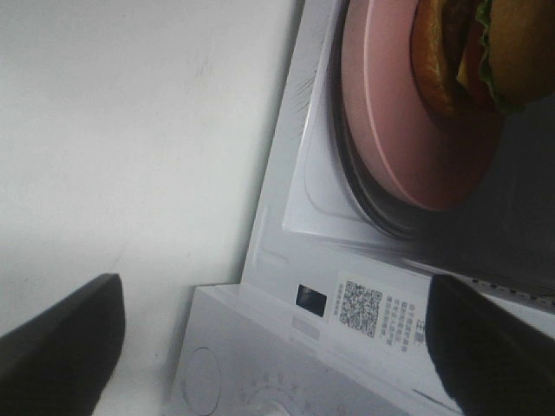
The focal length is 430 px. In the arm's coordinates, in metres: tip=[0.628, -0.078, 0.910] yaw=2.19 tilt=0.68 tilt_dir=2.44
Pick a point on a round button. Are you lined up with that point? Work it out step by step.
Round button: at (201, 383)
Spot straight below the gripper: (97, 201)
Gap right in the picture ≈ 0.040 m
Gap up in the picture ≈ -0.109 m
Picture right, in the arm's axes = (cos(yaw), sin(yaw)) = (cos(2.19), sin(2.19)) = (-0.580, 0.814)
Picture up, in the arm's axes = (-sin(yaw), cos(yaw)) = (-0.814, -0.580)
Move = gap right × picture right + gap up × picture up = 0.040 × (-0.580, 0.814) + (-0.109) × (-0.814, -0.580) = (0.066, 0.096) m
Target = tip + move = (0.628, -0.078) + (0.066, 0.096) = (0.694, 0.018) m
Distance to move = √(0.066² + 0.096²) = 0.116 m
Lined up (within 0.02 m)? 0.116 ≥ 0.02, so no
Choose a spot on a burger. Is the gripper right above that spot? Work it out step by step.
Burger: at (482, 54)
Spot straight below the gripper: (97, 201)
Gap right in the picture ≈ 0.212 m
Gap up in the picture ≈ 0.085 m
Picture right, in the arm's axes = (cos(yaw), sin(yaw)) = (cos(2.19), sin(2.19)) = (-0.580, 0.814)
Picture up, in the arm's axes = (-sin(yaw), cos(yaw)) = (-0.814, -0.580)
Move = gap right × picture right + gap up × picture up = 0.212 × (-0.580, 0.814) + 0.085 × (-0.814, -0.580) = (-0.192, 0.123) m
Target = tip + move = (0.628, -0.078) + (-0.192, 0.123) = (0.436, 0.045) m
Distance to move = √((-0.192)² + 0.123²) = 0.228 m
Lined up (within 0.02 m)? 0.228 ≥ 0.02, so no
